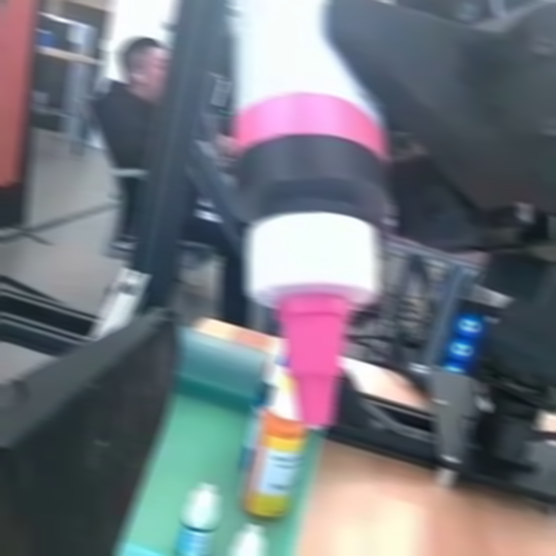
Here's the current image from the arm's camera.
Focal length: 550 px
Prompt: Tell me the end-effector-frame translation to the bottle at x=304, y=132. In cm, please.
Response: 1 to the left, then 4 up, then 1 forward

